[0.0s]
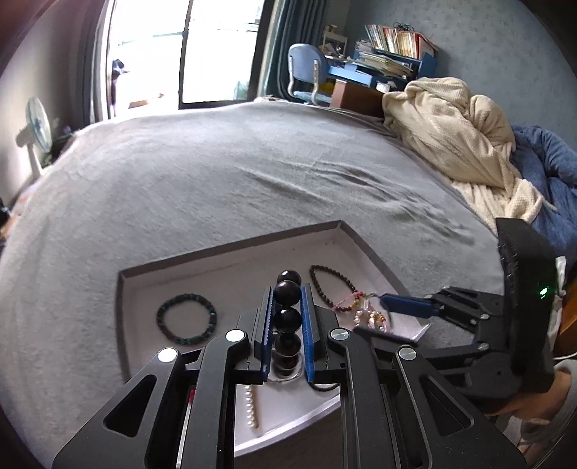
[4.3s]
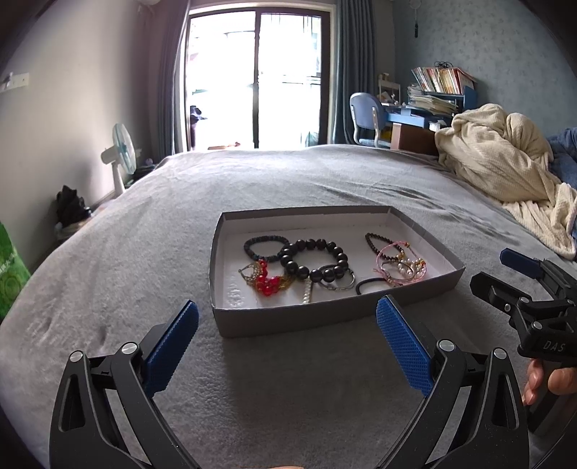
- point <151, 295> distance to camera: 205 millimeters.
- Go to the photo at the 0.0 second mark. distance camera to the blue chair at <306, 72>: 1074 millimeters.
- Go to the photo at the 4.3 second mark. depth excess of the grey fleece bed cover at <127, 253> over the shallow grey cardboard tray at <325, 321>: 80 millimeters.
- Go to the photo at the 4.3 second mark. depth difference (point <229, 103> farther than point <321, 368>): 2212 millimeters.
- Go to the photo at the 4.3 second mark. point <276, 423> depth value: 110 millimeters.
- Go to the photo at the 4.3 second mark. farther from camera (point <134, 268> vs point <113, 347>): Point <134, 268>.
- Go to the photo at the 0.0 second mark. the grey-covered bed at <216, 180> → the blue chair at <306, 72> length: 1162 millimeters.
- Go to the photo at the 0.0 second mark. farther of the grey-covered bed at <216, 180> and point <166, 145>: Point <166, 145>.
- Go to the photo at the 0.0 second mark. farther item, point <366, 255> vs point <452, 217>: Point <452, 217>.
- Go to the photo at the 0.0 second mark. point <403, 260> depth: 321 millimeters.
